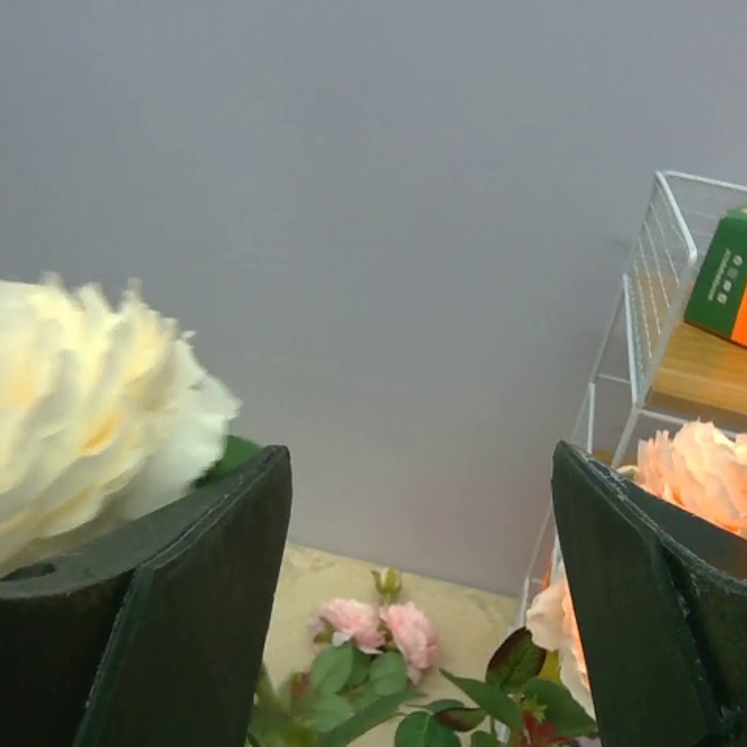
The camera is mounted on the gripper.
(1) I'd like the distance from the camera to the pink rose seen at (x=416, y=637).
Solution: Its depth is about 22.6 in.
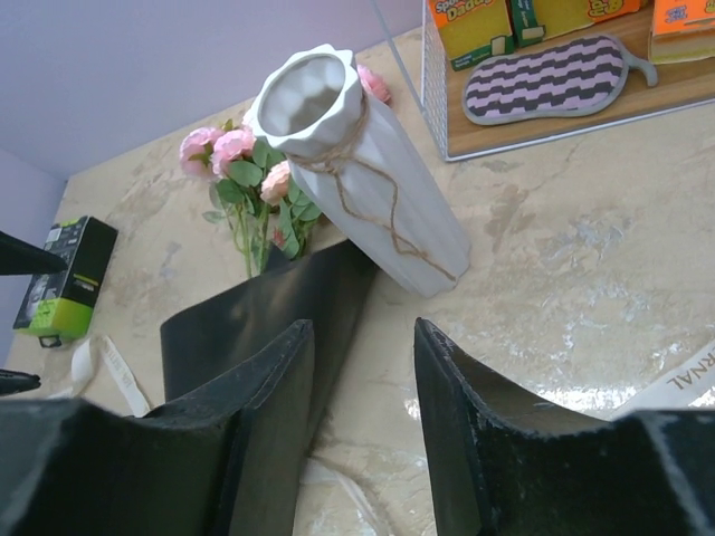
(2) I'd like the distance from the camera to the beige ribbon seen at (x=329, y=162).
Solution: Its depth is about 10.0 in.
